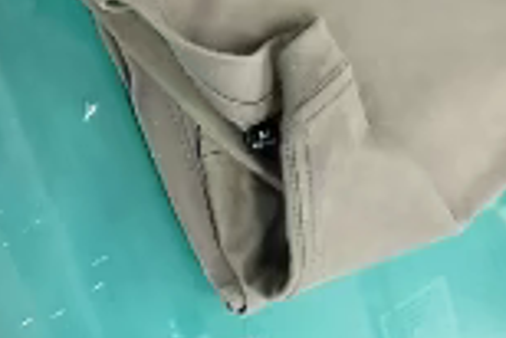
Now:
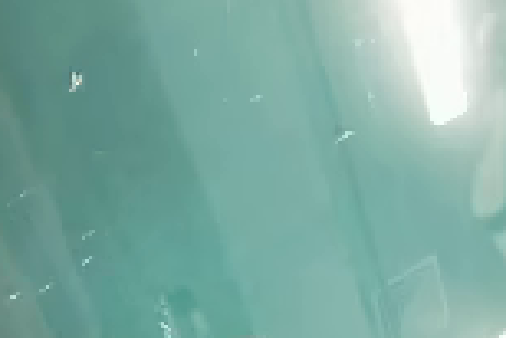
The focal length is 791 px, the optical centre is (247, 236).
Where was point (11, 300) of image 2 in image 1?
[23, 325]
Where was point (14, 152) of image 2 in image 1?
[26, 179]
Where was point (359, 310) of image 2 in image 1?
[368, 333]
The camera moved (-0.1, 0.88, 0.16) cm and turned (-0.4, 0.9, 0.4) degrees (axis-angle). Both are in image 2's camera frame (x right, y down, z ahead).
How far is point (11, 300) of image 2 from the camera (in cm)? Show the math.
Same point in image 1: (23, 325)
Lens distortion: small
Corrected for the turn = (23, 325) rotated by (0.4, -0.9, -0.4) degrees = (10, 321)
Parallax in y = 321 − 300 = 21 px
Pixels from centre = 321 − 236 = 85 px
Depth = (focal length × move down − pixels from centre × move ahead) / parallax = (791 × 0.88 − 85 × 0.16) / 21 = (696.08 − 13.6) / 21 = 682.48 / 21 = 32.5 cm
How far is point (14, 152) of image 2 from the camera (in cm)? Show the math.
Same point in image 1: (26, 179)
Lens distortion: small
Corrected for the turn = (26, 179) rotated by (0.4, -0.9, -0.4) degrees = (12, 175)
Parallax in y = 175 − 152 = 23 px
Pixels from centre = 175 − 236 = -61 px
Depth = (focal length × move down − pixels from centre × move ahead) / parallax = (791 × 0.88 − (-61) × 0.16) / 23 = (696.08 − (-9.76)) / 23 = 705.84 / 23 = 30.7 cm
